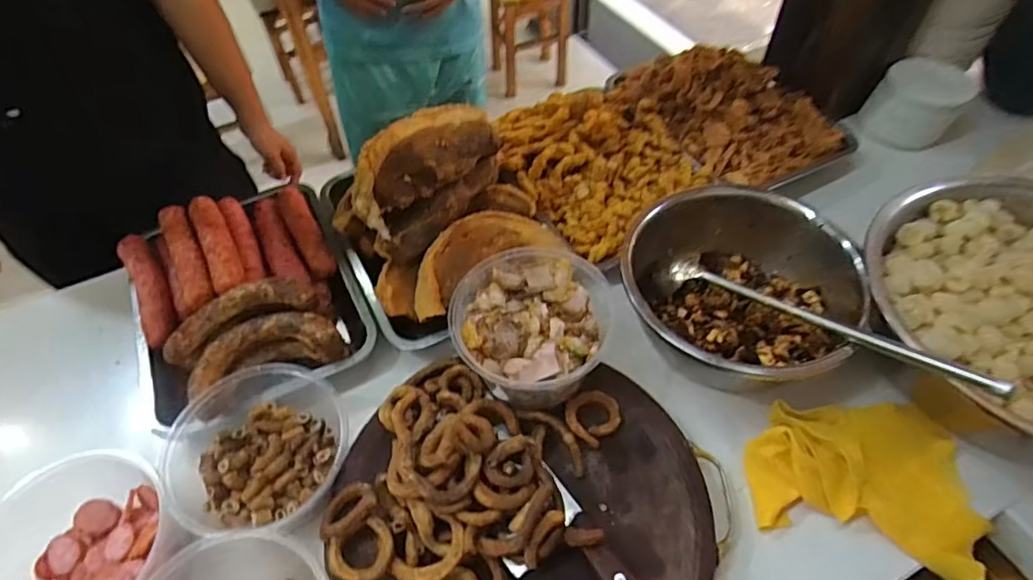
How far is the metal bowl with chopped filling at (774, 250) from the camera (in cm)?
66.7
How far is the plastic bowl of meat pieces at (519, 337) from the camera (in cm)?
60.3
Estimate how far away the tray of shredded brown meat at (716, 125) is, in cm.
89.8
